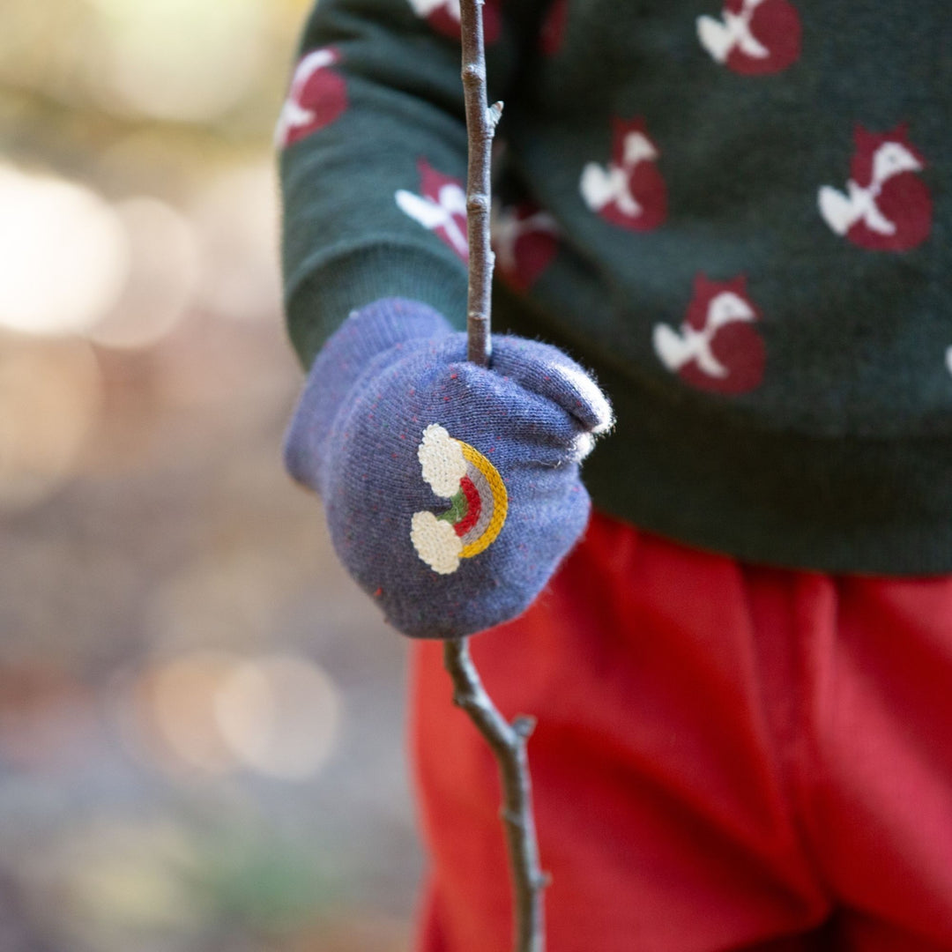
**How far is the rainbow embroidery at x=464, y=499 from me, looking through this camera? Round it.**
18 in

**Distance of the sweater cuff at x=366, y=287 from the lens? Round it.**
22 in

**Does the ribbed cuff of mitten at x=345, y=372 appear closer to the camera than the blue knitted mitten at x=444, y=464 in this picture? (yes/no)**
no

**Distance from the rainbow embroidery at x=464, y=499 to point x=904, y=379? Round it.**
7 in

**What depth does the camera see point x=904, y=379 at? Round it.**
22 in

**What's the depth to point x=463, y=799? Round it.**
25 in

